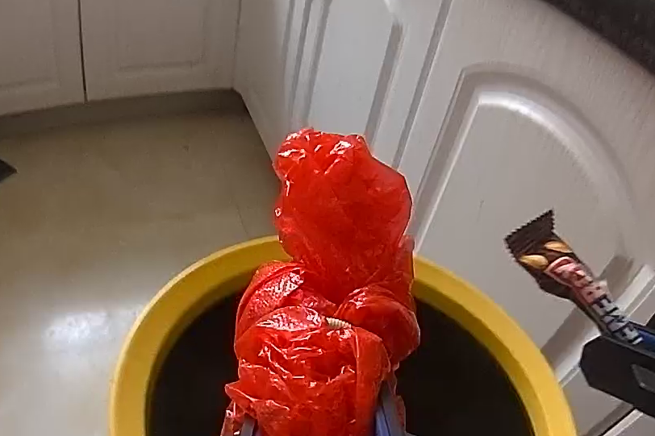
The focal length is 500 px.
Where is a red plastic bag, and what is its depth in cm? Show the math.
Pixel: (324, 329)
Edges: (235, 332), (394, 369)
Apparent size = √((394 - 235)² + (369 - 332)²) = 163 px
Real size ≈ 3.8 cm
Depth = focal length · real size / apparent size = 500 · 3.8 / 163 = 11.7 cm
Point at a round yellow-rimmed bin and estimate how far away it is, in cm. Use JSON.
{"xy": [222, 274], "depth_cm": 30.2}
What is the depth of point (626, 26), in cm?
23.9
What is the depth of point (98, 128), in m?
1.258
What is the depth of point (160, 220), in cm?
106.7
